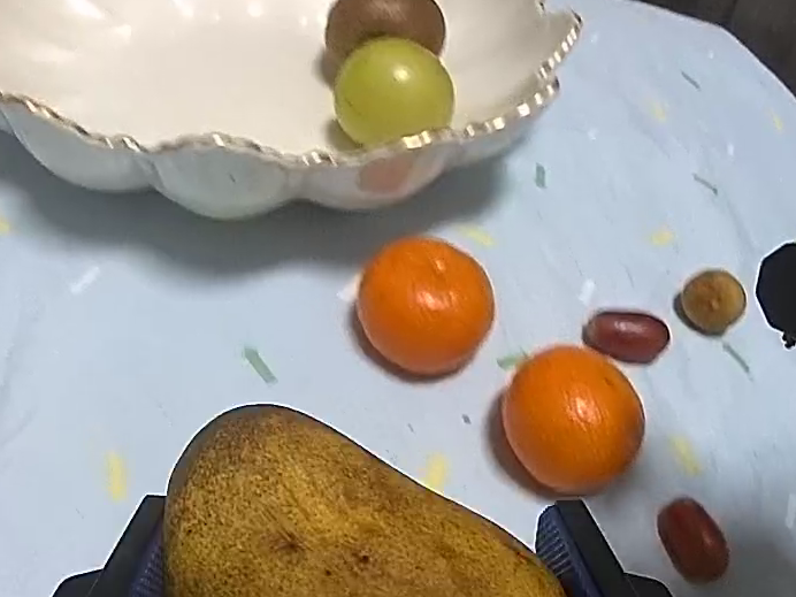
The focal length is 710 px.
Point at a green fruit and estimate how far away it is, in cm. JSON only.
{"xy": [392, 90], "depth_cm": 26.1}
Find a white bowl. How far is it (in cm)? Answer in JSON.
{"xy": [143, 33], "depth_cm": 33.1}
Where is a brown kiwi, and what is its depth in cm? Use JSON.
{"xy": [380, 7], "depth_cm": 28.7}
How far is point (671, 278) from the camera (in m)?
0.29
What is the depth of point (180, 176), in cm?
20.3
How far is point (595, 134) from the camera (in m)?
0.34
